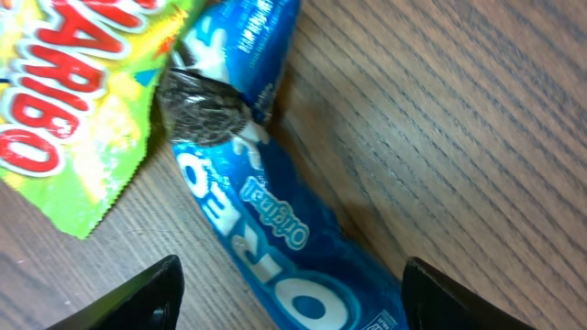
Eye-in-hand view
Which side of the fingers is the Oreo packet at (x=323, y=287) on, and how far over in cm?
right: 1 cm
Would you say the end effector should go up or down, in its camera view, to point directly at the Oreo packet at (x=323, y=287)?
down
